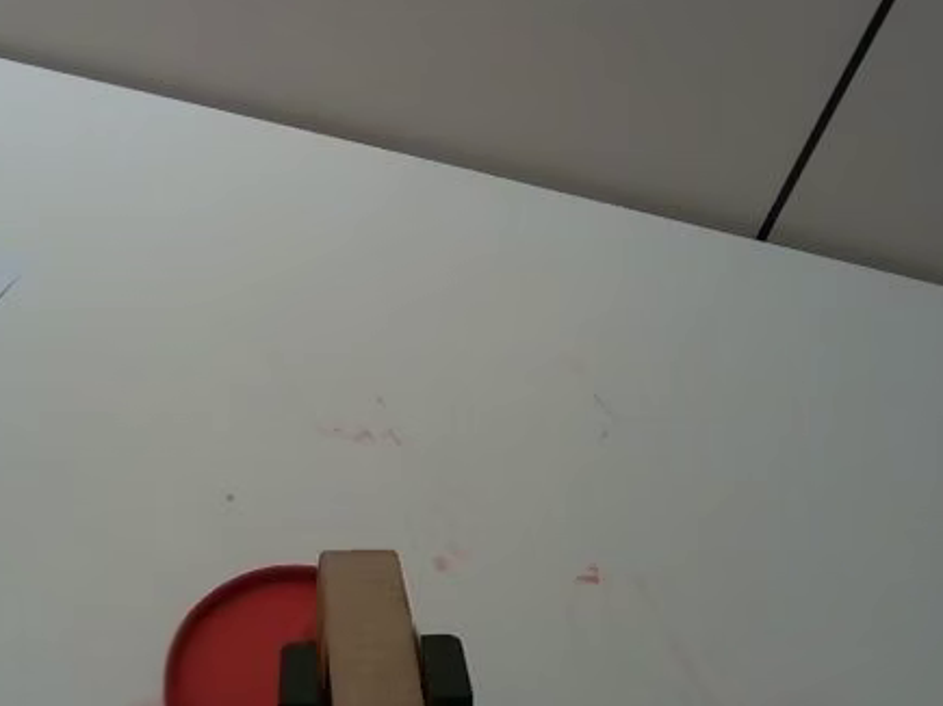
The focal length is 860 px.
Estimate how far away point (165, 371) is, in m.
0.280
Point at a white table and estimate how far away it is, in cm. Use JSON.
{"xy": [634, 425], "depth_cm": 29.0}
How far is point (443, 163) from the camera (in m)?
0.386
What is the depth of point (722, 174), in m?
0.391
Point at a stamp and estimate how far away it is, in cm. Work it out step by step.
Location: (371, 674)
Edges: (323, 679), (420, 675)
Size in the image = √((420 - 323)² + (679 - 675)²) = 97 px
Real size ≈ 1.8 cm
Distance from the camera = focal length · real size / size in the image = 860 · 1.8 / 97 = 16.0 cm
